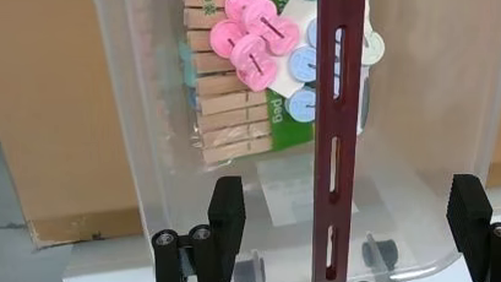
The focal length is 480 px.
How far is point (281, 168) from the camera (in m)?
0.372
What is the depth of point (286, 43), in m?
0.324
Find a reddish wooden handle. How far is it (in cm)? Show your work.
Pixel: (332, 55)
Opposite edges: (316, 69), (360, 71)
Apparent size = sqrt((360 - 316)^2 + (71 - 69)^2) = 44 px
Actual size: about 1.9 cm
Depth = focal length * actual size / apparent size = 480 * 1.9 / 44 = 20.7 cm
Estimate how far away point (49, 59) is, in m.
0.340
